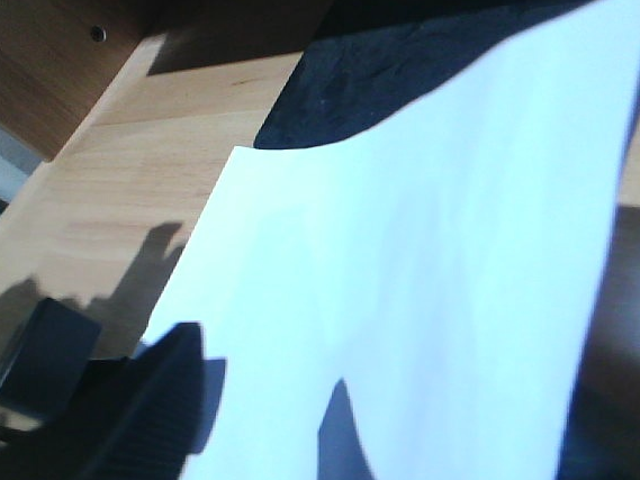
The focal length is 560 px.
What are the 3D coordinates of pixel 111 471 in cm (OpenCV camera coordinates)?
(-2.8, 3.1, 7.7)

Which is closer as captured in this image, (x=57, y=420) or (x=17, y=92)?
(x=57, y=420)

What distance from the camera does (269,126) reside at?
1.012ft

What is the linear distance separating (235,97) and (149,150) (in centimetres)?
7.7

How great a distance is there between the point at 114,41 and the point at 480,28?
0.378 metres

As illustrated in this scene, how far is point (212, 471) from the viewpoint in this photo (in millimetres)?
204

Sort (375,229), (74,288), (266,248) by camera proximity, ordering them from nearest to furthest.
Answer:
(375,229), (266,248), (74,288)

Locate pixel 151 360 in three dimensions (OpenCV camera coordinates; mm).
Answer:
(-30, 22, 102)

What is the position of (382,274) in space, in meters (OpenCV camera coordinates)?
(0.022, 0.012, 0.197)

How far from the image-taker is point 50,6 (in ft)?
1.500

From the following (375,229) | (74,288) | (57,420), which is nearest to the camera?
(57,420)

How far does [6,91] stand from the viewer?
1.449 ft

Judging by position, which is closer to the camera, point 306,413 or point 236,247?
point 306,413

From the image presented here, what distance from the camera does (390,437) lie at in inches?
6.43

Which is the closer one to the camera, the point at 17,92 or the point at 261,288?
the point at 261,288

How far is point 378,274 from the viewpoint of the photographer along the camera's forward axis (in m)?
0.198

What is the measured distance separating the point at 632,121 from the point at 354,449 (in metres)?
0.135

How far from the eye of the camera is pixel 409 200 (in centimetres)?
20.7

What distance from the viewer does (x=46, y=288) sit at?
366 millimetres

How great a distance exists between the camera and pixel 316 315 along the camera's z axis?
204 mm

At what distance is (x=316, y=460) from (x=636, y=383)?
0.302 ft
